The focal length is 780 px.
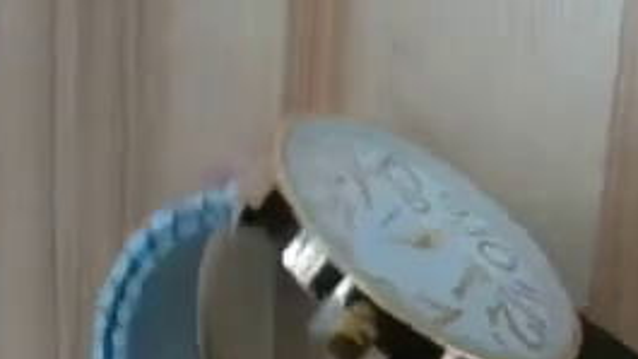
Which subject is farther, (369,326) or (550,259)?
(550,259)

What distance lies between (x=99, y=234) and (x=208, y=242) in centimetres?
1.7

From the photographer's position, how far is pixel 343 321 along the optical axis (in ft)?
0.255

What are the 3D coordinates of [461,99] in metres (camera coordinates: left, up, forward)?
(-0.019, 0.010, 0.100)

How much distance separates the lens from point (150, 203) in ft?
0.368

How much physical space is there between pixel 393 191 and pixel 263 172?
15mm

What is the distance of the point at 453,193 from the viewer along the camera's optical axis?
95 mm

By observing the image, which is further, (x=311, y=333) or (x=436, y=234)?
(x=311, y=333)

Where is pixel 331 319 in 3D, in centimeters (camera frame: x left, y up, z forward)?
(-0.1, -1.4, 7.9)

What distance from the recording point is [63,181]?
11.4cm

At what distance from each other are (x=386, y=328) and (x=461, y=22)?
4.3 cm

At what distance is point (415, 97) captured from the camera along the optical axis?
10.2 cm

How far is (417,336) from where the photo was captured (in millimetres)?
75

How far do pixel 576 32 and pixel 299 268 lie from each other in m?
0.047

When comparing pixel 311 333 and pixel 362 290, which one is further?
pixel 311 333

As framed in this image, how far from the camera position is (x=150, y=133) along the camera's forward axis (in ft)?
0.362

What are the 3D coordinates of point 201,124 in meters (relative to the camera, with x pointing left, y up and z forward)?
(0.015, 0.007, 0.109)

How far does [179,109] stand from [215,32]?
0.011 metres

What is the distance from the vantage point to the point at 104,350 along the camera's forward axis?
105mm

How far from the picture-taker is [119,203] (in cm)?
11.3

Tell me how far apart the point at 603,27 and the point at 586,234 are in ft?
0.088
